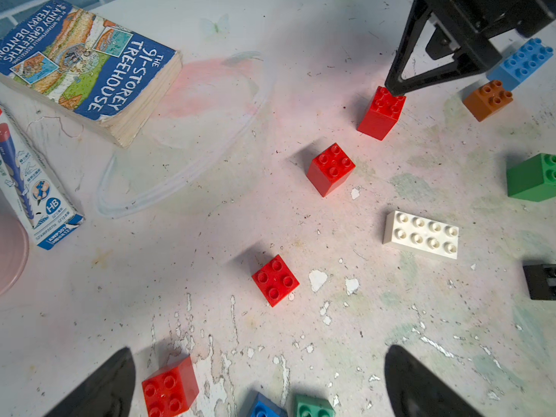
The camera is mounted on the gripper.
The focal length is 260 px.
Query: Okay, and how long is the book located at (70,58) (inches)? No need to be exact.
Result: 8 in
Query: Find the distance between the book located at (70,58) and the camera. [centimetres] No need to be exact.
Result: 31 cm
